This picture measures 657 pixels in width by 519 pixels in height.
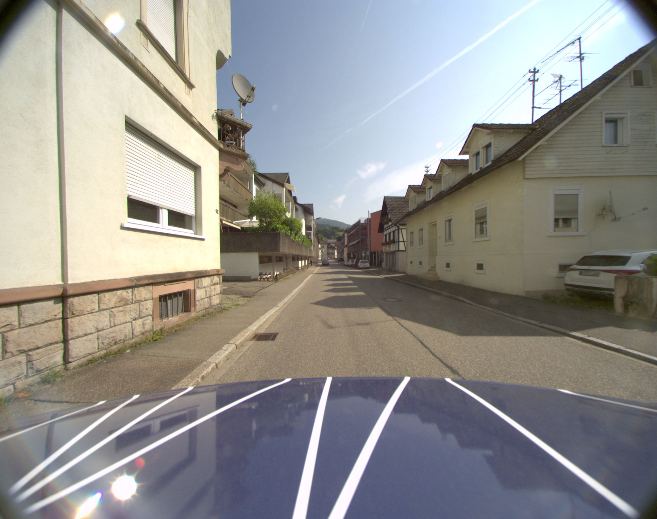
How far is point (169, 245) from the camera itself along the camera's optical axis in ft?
15.3

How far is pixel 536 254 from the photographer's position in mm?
8471

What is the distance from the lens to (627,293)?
18.2 ft

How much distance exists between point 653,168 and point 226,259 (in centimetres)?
1993

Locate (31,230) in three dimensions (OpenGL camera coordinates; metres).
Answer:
(-3.34, 0.35, -2.58)

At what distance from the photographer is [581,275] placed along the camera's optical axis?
7108 mm

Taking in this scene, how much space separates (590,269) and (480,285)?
414 centimetres

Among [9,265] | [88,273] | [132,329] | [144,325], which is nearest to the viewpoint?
[9,265]

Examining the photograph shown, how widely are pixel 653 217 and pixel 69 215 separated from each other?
52.6 feet

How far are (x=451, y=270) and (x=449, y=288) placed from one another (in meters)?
1.71

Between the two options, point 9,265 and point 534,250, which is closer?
point 9,265

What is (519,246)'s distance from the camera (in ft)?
28.4

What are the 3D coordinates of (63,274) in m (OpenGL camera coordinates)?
(-3.27, -0.15, -2.84)

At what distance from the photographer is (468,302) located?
28.7 ft

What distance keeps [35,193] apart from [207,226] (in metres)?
3.44

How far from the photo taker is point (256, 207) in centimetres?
1464

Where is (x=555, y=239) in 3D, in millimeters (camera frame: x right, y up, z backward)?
(8221, 828, -8404)

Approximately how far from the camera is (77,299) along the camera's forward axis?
2890mm

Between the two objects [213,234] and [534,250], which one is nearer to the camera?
[213,234]

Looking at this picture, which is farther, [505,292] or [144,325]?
[505,292]

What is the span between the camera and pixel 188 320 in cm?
513

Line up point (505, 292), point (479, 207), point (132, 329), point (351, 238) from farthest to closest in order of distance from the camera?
1. point (351, 238)
2. point (479, 207)
3. point (505, 292)
4. point (132, 329)

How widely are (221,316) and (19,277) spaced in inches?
166
